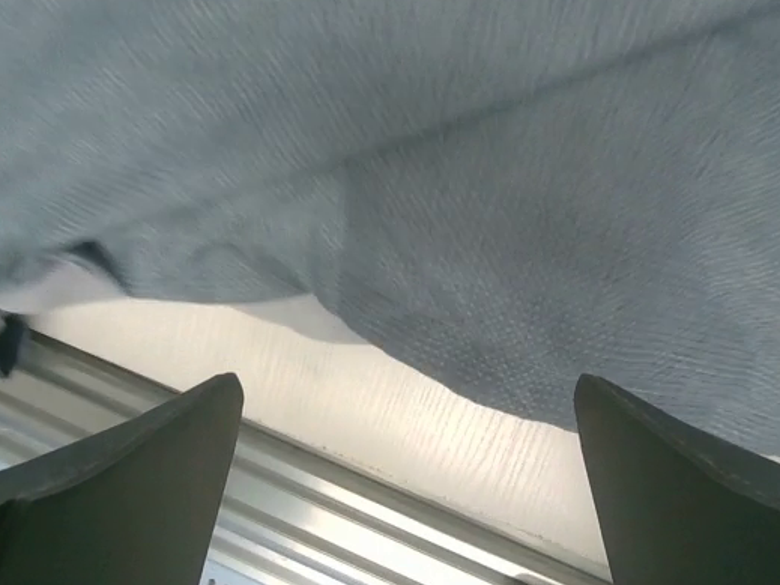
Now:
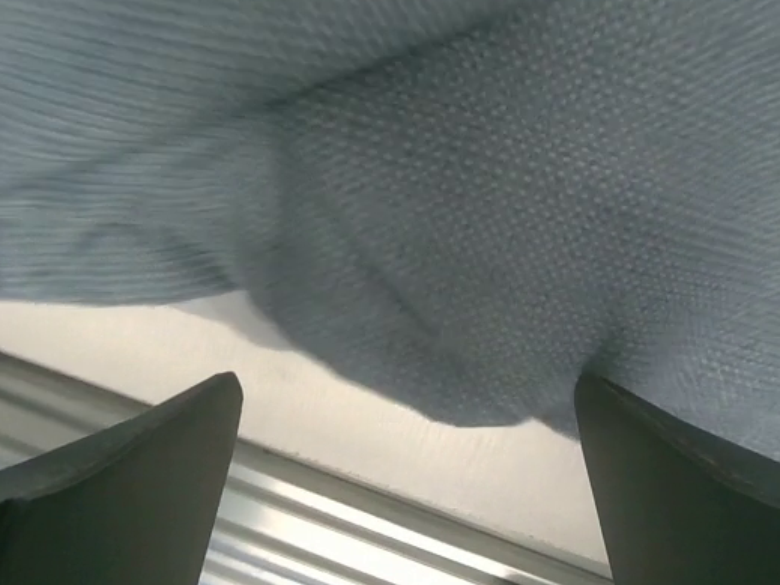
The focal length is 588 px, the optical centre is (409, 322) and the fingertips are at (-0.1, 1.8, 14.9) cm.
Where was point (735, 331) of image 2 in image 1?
[691, 329]
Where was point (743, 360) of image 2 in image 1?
[699, 351]
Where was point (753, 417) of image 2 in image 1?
[714, 402]
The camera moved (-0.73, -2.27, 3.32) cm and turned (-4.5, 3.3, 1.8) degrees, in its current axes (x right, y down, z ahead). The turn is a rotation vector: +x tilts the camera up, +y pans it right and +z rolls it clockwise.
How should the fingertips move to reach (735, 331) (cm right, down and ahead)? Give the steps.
Match in image 1: (691, 329)
Lens distortion: small
Corrected for the turn = (691, 329) rotated by (4.5, -3.3, -1.8) degrees = (650, 275)
Shift in x = 650 - 735 = -85 px
Pixels from centre = 650 - 409 = 241 px
Depth = (focal length * move right - pixels from centre * move ahead) / shift = (588 * (-0.73) - 241 * 3.32) / (-85) = (-429.24 - 800.12) / (-85) = -1229.36 / (-85) = 14.5 cm
Right of the camera = (x - centre x) * depth / focal length = (735 - 409) * 14.5 / 588 = 8.0 cm
Down from the camera = (y - centre y) * depth / focal length = (331 - 322) * 14.5 / 588 = 0.2 cm
Offset = (right, down, depth) - fingertips = (8.0, 0.2, 14.5) - (-0.1, 1.8, 14.9) = (8.1, -1.6, -0.4) cm
Would the fingertips close on that exact spot? no
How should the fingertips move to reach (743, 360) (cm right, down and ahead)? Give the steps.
Match in image 1: (699, 351)
Lens distortion: small
Corrected for the turn = (699, 351) rotated by (4.5, -3.3, -1.8) degrees = (658, 296)
Shift in x = 658 - 743 = -85 px
Pixels from centre = 658 - 409 = 249 px
Depth = (focal length * move right - pixels from centre * move ahead) / shift = (588 * (-0.73) - 249 * 3.32) / (-85) = (-429.24 - 826.68) / (-85) = -1255.92 / (-85) = 14.8 cm
Right of the camera = (x - centre x) * depth / focal length = (743 - 409) * 14.8 / 588 = 8.4 cm
Down from the camera = (y - centre y) * depth / focal length = (360 - 322) * 14.8 / 588 = 1.0 cm
Offset = (right, down, depth) - fingertips = (8.4, 1.0, 14.8) - (-0.1, 1.8, 14.9) = (8.5, -0.8, -0.1) cm
Would the fingertips close on that exact spot? no
